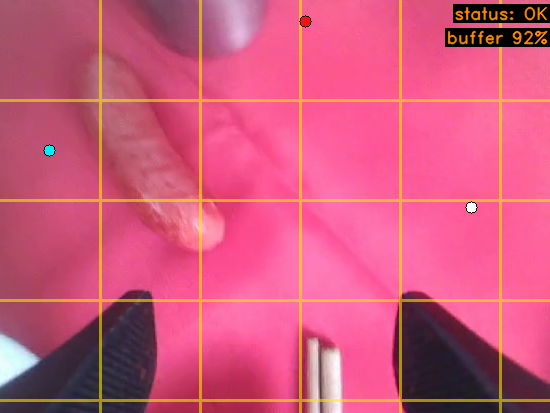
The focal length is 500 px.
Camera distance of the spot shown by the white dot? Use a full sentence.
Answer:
In this image, the depth of the spot shown by the white dot is roughly 0.193 m.
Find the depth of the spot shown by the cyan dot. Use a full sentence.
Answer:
From where the picture was taken, the spot shown by the cyan dot is about 0.222 m away.
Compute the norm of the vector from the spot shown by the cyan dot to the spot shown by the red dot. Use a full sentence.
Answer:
The distance separating the spot shown by the cyan dot and the spot shown by the red dot is roughly 0.128 m.
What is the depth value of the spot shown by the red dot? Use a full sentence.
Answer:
The depth at the spot shown by the red dot is 0.220 m.
